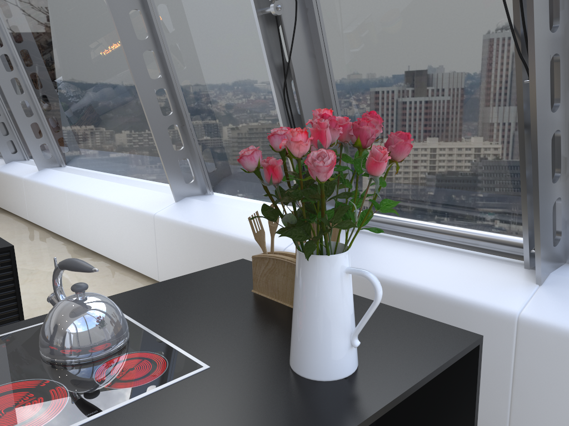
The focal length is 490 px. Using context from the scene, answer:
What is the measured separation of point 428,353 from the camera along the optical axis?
3.96 ft

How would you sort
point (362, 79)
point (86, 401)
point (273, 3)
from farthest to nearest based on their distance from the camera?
point (362, 79)
point (273, 3)
point (86, 401)

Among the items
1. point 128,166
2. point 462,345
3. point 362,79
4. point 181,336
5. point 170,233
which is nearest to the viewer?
point 462,345

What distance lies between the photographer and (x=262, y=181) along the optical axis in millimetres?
1070

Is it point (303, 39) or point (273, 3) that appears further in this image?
point (303, 39)

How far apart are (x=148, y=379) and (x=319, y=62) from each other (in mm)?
2100

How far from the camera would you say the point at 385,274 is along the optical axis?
2.42m

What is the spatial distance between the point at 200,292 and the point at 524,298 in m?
1.32

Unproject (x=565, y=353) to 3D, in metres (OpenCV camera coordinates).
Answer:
(1.04, 0.52, 1.83)

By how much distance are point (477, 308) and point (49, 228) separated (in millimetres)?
5417

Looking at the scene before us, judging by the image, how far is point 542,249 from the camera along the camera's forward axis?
2.01m

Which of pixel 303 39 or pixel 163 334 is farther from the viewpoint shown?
pixel 303 39

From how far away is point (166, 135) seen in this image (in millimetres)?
3977

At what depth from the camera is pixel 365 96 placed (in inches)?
105

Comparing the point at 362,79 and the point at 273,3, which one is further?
the point at 362,79

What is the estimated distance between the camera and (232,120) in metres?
3.60

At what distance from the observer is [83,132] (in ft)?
18.8

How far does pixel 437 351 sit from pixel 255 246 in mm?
1962

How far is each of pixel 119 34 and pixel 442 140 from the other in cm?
249

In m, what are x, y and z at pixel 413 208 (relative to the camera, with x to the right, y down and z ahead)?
(0.72, -0.03, 2.76)

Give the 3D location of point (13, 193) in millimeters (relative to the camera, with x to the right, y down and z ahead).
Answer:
(-3833, -271, 6958)

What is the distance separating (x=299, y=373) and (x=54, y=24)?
511cm

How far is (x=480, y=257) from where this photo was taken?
7.74ft
